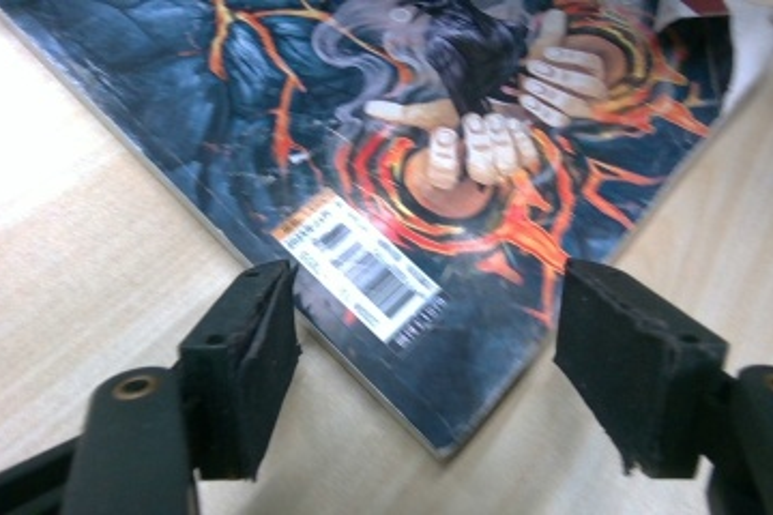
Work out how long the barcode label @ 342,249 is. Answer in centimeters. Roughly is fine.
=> 4
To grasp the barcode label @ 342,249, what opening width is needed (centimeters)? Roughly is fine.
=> 2
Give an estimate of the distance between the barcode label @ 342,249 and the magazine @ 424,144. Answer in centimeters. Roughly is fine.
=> 4
